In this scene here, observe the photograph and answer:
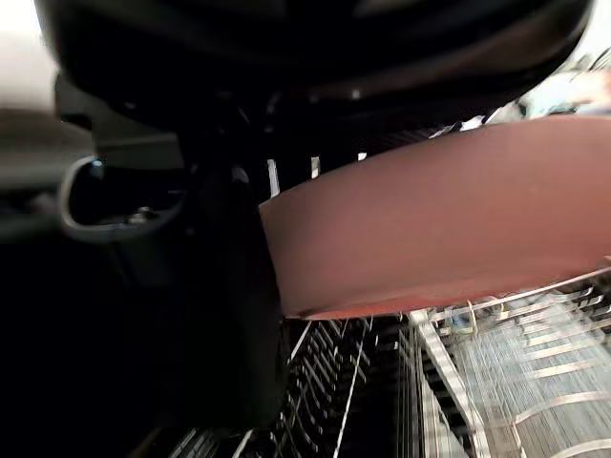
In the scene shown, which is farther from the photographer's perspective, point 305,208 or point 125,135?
point 305,208

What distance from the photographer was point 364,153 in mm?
91

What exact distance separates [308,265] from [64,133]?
94 millimetres

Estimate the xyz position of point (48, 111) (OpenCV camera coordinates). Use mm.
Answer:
(-129, -59, 139)

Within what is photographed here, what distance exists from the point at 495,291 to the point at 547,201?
3.0 centimetres

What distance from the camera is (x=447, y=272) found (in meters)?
0.072

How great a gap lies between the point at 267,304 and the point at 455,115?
0.199ft

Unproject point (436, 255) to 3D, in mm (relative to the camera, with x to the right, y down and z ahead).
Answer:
(31, 6, 72)

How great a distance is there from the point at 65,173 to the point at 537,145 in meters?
0.110

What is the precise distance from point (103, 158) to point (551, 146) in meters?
0.099

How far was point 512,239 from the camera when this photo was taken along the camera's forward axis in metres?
0.071

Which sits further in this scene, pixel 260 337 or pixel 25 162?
pixel 25 162

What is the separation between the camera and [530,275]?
0.075 m

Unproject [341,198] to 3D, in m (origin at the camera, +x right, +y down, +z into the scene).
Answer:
(0.008, -0.009, 0.077)

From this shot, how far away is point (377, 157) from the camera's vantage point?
8.1cm

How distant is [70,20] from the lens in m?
0.043

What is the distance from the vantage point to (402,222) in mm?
73

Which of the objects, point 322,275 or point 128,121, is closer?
point 128,121

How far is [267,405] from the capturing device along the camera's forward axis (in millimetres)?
74

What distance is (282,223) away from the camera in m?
0.077
